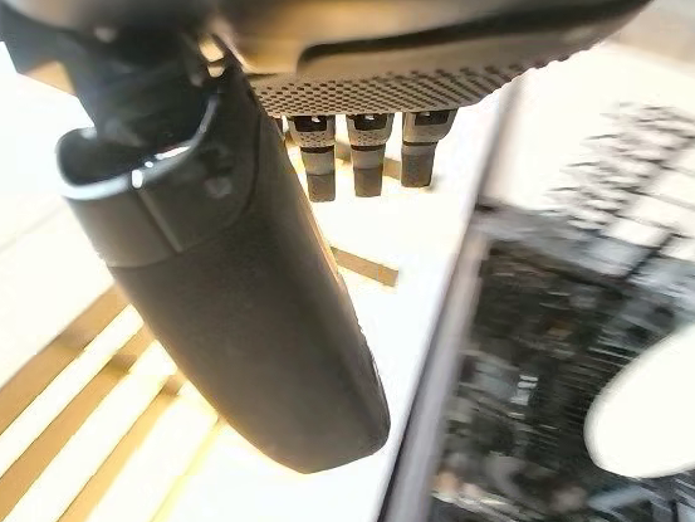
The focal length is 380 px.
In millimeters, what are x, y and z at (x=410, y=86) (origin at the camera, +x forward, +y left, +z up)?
(70, -11, 32)

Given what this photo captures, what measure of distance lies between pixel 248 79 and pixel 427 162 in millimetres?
117

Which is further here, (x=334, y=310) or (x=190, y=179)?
(x=334, y=310)

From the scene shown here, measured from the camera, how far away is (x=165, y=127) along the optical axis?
1.88 inches

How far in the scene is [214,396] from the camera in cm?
7.3

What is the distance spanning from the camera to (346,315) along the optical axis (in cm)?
7.9

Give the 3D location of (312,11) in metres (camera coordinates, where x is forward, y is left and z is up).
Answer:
(0.045, 0.004, 0.029)

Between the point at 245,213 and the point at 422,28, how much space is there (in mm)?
33

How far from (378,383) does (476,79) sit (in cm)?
7.2

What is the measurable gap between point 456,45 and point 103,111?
0.046 metres

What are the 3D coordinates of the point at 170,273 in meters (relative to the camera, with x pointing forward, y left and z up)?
(0.055, 0.026, -0.002)

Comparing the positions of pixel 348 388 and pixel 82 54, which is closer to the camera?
pixel 82 54

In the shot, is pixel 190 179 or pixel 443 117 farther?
pixel 443 117

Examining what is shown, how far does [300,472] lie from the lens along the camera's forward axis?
0.098 m

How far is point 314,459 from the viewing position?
3.69 inches

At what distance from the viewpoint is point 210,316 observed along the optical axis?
6.1 centimetres

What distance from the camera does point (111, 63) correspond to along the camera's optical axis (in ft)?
0.146

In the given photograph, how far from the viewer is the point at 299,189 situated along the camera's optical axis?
0.064m

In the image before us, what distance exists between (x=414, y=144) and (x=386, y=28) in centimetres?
10.4

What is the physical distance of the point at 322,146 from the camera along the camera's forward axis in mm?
145

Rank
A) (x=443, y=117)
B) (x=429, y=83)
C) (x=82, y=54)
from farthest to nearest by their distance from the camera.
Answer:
(x=443, y=117) > (x=429, y=83) > (x=82, y=54)

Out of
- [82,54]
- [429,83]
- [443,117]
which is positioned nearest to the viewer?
[82,54]
